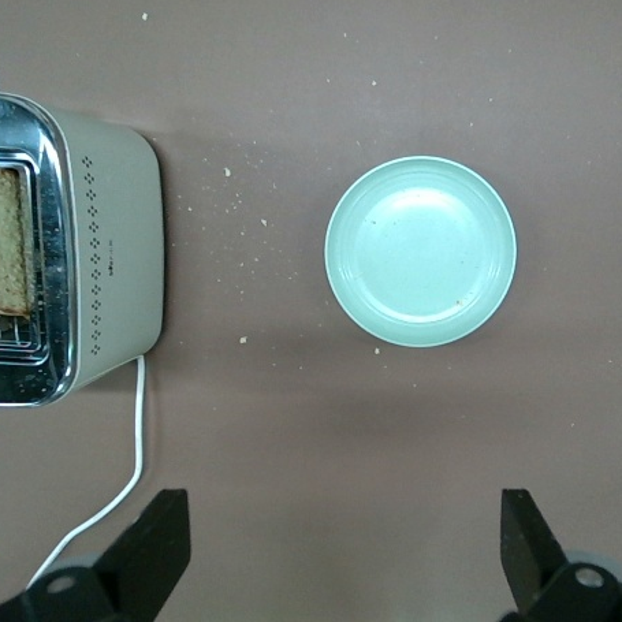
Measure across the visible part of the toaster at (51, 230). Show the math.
Physical span ≈ 23.2 cm
Edge pixels: (51, 108), (51, 401)
Apparent span = 401 - 108 = 293 px
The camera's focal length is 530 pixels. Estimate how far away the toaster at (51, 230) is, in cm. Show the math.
Depth = focal length · physical span / apparent span = 530 · 23.2 / 293 = 42.0 cm
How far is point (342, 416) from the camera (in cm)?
60.6
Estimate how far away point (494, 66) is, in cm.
53.8
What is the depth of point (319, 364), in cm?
59.7
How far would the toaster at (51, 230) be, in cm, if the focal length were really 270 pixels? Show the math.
Depth = focal length · physical span / apparent span = 270 · 23.2 / 293 = 21.4 cm
